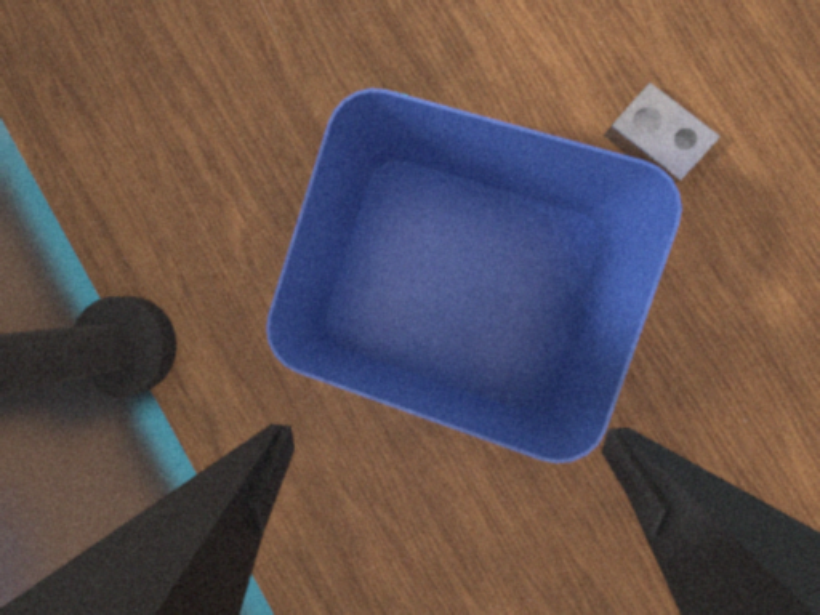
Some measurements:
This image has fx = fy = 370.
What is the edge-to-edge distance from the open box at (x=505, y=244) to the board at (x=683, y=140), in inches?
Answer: 2.2
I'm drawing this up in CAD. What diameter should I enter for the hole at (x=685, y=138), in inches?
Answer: 0.6
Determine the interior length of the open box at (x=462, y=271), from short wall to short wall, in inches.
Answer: 7.8
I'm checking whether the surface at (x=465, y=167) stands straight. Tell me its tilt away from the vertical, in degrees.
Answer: 0
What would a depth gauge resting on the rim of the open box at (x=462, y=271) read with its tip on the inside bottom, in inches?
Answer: 4.1
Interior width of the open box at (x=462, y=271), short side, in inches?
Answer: 6.6
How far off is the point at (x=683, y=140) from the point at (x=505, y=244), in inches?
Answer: 6.2
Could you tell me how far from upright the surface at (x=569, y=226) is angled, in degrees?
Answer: 90
